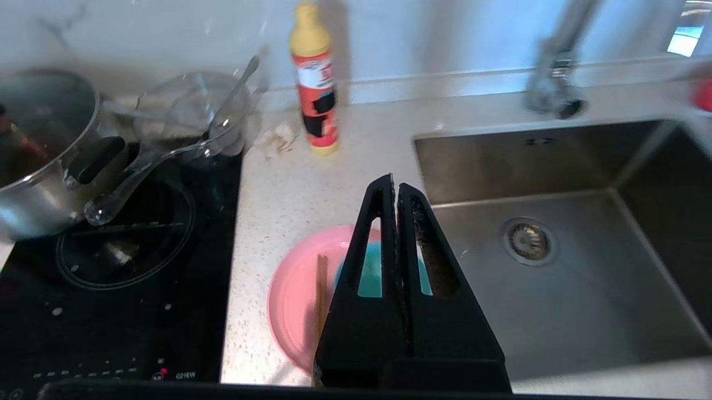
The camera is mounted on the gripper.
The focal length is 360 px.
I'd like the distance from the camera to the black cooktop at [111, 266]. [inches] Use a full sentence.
Seen from the camera, the black cooktop at [111, 266] lies at a depth of 20.5 in.
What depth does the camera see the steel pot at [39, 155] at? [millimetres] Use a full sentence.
The steel pot at [39, 155] lies at roughly 550 mm from the camera.
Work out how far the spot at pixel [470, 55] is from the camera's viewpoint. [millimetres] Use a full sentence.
Measured from the camera, the spot at pixel [470, 55] is 664 mm away.
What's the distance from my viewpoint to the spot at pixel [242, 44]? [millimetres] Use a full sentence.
The camera is separated from the spot at pixel [242, 44] by 603 mm.
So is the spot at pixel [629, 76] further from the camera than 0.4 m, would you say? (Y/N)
Y.
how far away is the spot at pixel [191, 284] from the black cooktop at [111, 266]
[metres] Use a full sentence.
In the real scene, the black cooktop at [111, 266] and the spot at pixel [191, 284] are separated by 0.128 m, point to point.
